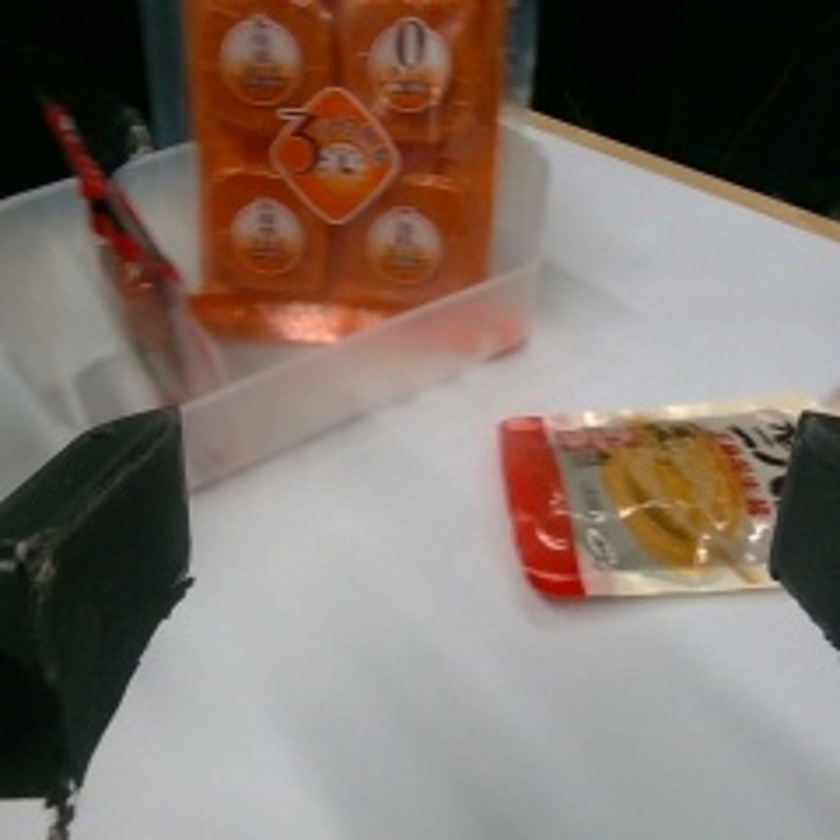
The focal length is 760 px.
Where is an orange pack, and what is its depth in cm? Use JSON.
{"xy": [348, 89], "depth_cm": 34.0}
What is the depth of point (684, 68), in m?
1.410
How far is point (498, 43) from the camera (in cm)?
33.0
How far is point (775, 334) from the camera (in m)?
0.367
